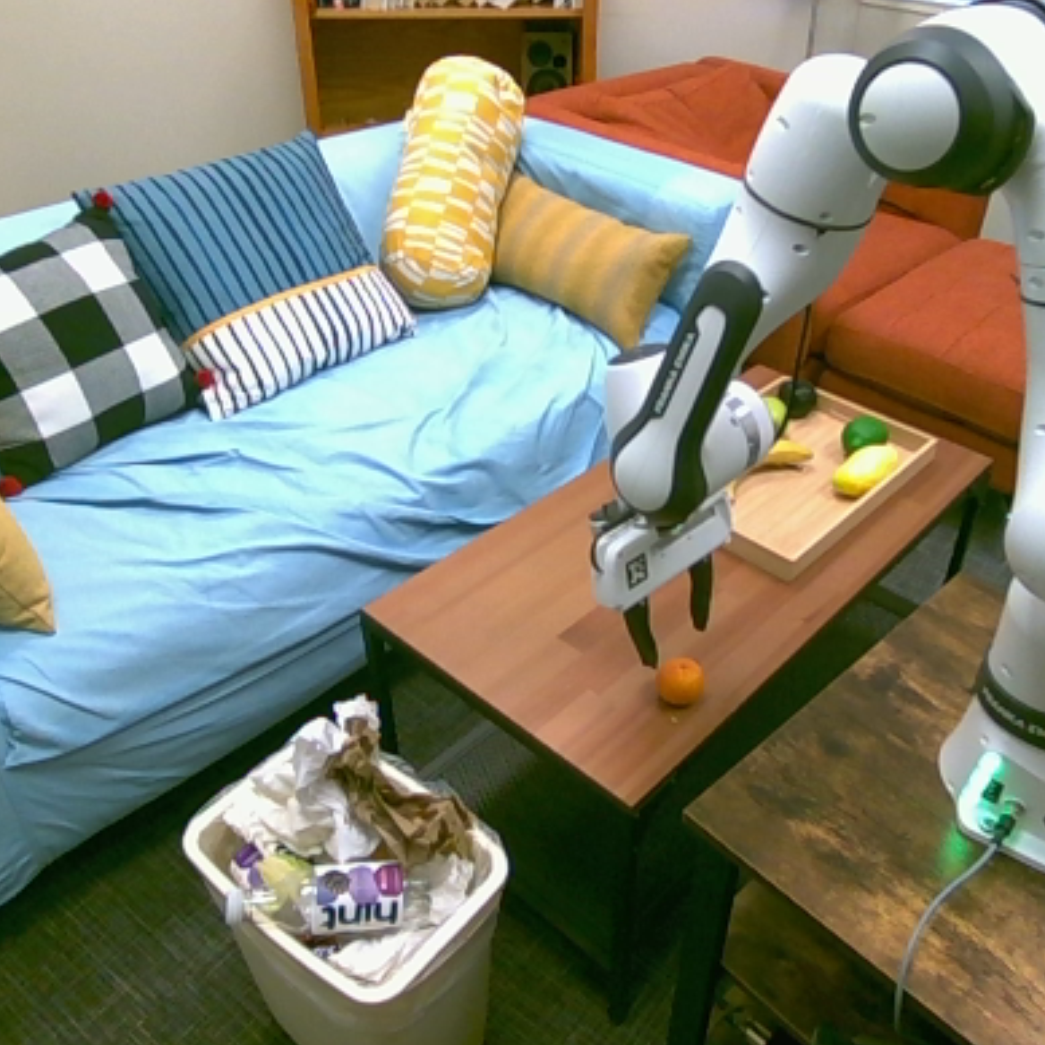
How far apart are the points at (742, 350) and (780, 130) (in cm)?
17.4
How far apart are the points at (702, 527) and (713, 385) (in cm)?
30.9
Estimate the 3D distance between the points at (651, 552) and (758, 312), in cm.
34.0
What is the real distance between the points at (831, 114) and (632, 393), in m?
0.344
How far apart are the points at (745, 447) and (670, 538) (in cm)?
17.9
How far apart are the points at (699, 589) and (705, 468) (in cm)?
28.8
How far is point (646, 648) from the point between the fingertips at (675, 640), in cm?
5.4
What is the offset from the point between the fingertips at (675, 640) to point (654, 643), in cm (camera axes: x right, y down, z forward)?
-2.8, -0.4, -4.7
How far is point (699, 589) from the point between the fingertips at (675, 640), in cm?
6.4
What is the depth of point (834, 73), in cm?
78.6
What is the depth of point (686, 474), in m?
0.938
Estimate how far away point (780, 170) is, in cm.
82.5
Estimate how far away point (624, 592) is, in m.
1.098
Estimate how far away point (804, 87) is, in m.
0.798
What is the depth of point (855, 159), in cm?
80.2
